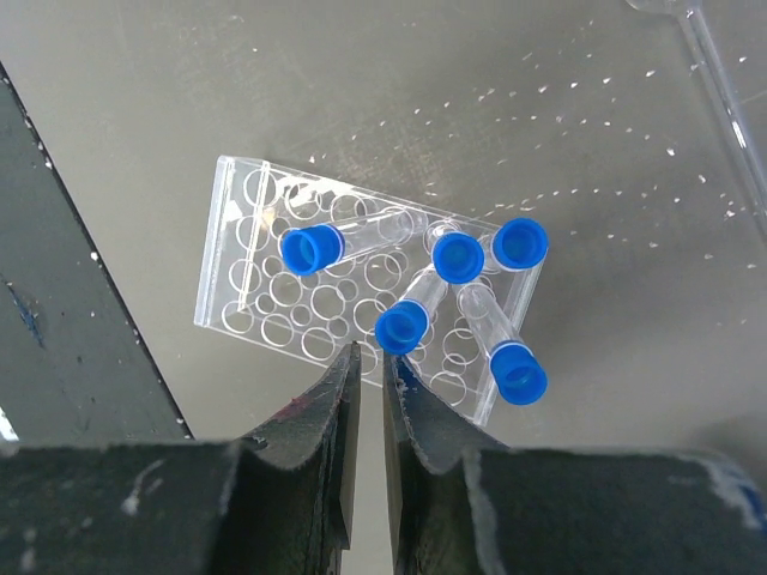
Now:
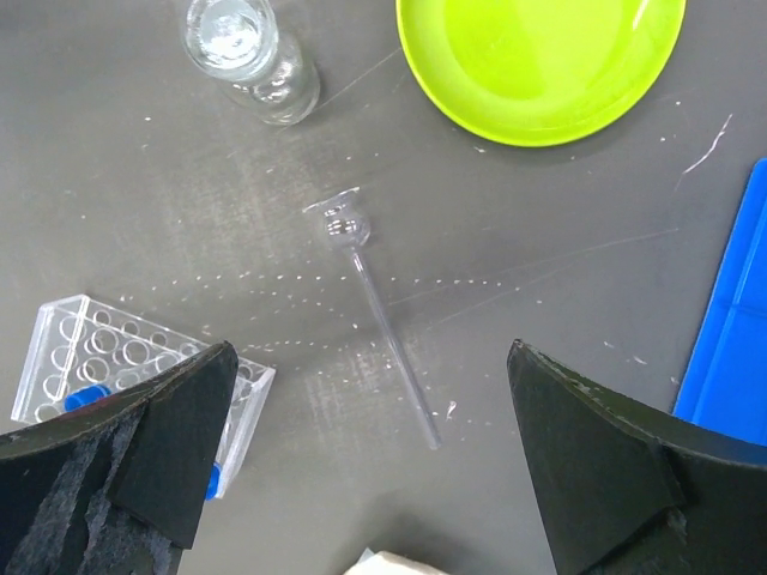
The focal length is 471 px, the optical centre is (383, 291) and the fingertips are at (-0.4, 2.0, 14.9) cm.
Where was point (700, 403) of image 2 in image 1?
out of view
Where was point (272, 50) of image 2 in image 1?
out of view
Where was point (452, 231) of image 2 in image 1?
out of view
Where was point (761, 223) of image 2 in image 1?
out of view
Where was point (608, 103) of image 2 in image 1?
out of view
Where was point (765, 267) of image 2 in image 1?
out of view
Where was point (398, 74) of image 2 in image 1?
out of view
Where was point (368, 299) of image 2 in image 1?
[699, 99]
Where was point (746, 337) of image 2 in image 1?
out of view
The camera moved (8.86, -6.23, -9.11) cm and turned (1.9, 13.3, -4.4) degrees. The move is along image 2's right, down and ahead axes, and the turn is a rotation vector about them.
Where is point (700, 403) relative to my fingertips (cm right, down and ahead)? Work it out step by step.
Same point in image 1: out of view, so can't triangulate
Estimated depth ≈ 27.5 cm
Right of the camera ≈ 18.8 cm
Down from the camera ≈ 6.6 cm
Offset = (right, down, depth) − fingertips = (18.8, 6.6, 27.5) − (-0.4, 2.0, 14.9) = (19.2, 4.6, 12.6) cm
Between the fingers? no
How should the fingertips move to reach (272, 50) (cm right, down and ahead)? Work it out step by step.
Same point in image 1: out of view, so can't triangulate
Estimated depth ≈ 18.7 cm
Right of the camera = (x − centre x) × depth / focal length = (272 − 383) × 18.7 / 471 = -4.4 cm
Down from the camera = (y − centre y) × depth / focal length = (50 − 291) × 18.7 / 471 = -9.6 cm
Offset = (right, down, depth) − fingertips = (-4.4, -9.6, 18.7) − (-0.4, 2.0, 14.9) = (-4.0, -11.6, 3.8) cm
Between the fingers? no
